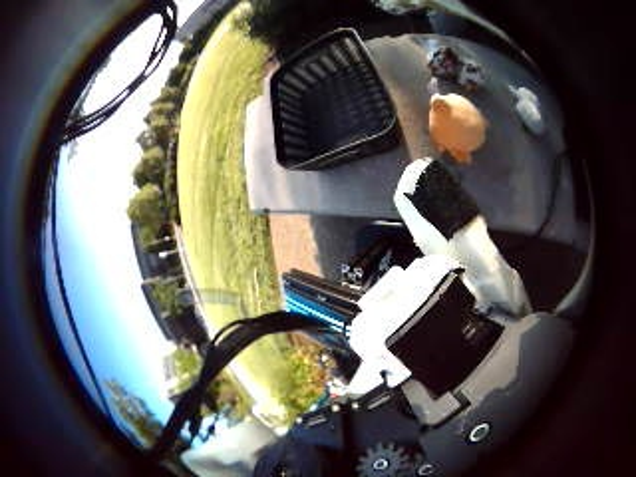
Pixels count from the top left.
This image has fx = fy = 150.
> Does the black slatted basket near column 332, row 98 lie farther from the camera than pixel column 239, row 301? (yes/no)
no
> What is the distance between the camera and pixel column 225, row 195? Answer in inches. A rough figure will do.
~88 inches
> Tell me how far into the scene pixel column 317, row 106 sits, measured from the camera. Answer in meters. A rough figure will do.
~0.40 meters
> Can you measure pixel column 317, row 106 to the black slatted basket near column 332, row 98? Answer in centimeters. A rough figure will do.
~6 centimeters
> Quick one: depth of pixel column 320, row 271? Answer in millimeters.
~1314 millimeters
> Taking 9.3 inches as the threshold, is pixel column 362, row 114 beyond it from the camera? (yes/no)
yes
